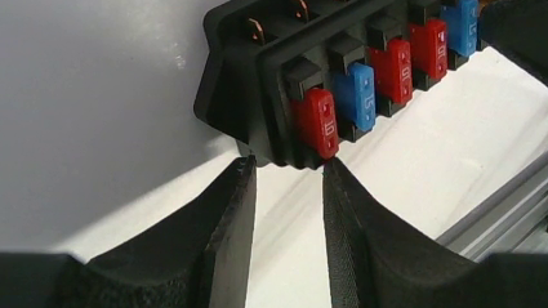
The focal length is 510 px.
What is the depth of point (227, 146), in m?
0.158
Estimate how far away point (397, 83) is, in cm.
14.0
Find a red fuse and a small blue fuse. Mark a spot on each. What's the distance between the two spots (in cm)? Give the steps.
Red fuse: pixel (393, 63), depth ≈ 13.8 cm
Small blue fuse: pixel (353, 89), depth ≈ 13.1 cm
Difference across the image ≈ 1.4 cm
Depth difference = 13.8 - 13.1 = 0.7 cm
Straight-line distance = √(difference across the image² + depth difference²) = √(1.4² + 0.7²) = 1.6 cm
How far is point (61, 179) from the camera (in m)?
0.127
